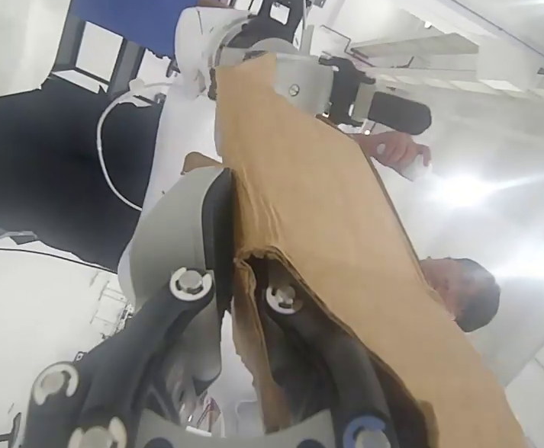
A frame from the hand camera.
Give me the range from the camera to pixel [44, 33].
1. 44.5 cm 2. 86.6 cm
1.
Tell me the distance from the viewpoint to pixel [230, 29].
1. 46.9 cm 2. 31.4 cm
2.
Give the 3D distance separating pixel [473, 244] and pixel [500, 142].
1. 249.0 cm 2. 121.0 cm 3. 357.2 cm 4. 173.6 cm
4.
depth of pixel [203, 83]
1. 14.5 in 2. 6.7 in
1.
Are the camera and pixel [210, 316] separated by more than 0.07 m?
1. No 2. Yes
2.
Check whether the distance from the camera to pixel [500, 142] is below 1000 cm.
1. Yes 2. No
1.
